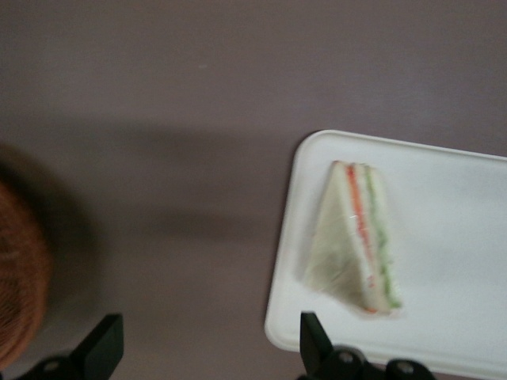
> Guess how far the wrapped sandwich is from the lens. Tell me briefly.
About 28.8 cm from the camera.
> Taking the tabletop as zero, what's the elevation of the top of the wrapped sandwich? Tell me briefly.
Its top is 11.2 cm up.
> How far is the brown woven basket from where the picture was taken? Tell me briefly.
It's 30.9 cm away.
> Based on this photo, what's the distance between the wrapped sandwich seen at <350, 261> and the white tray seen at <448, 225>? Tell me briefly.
Around 14.6 cm, point to point.
